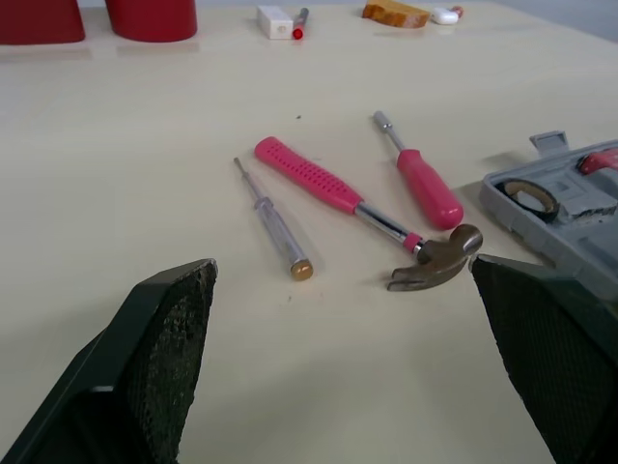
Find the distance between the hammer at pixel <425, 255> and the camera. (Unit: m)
0.221 m
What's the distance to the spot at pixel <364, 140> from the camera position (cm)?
33.7 cm
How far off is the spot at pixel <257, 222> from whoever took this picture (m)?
0.246 m
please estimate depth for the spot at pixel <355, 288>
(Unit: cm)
21.6 cm
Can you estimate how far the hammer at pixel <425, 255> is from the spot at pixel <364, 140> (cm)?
15.1 cm
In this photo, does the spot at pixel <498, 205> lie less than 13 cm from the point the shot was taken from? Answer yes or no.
No
